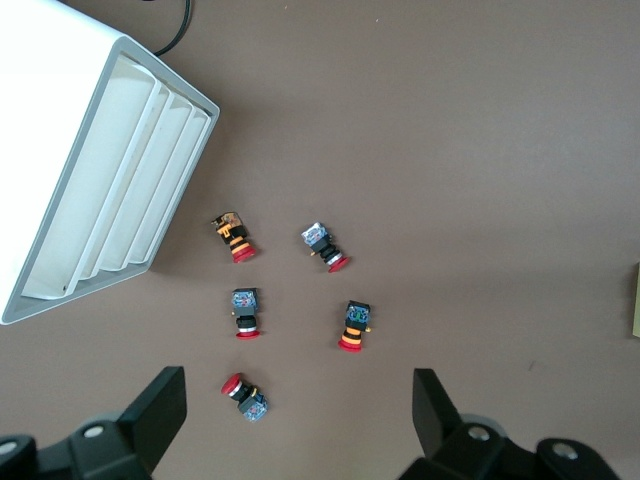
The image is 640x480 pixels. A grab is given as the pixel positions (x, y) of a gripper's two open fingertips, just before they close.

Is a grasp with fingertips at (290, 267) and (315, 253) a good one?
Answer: No

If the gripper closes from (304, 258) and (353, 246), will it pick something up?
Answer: Yes

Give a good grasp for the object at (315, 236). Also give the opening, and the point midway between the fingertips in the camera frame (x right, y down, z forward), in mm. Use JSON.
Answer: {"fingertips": [[311, 256], [337, 237]], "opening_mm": 51, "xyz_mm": [3, 4, 612]}

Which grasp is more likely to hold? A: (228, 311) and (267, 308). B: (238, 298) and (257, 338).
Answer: A

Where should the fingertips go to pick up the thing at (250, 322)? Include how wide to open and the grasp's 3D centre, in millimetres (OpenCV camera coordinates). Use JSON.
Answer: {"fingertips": [[231, 312], [264, 310]], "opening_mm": 54, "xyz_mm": [-122, 109, 627]}

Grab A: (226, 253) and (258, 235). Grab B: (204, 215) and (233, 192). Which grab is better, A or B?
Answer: A

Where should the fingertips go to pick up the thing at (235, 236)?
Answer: [[229, 208], [243, 262]]

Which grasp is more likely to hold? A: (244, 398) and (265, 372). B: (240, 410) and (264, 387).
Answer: B

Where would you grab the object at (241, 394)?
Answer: [[236, 404], [258, 383]]

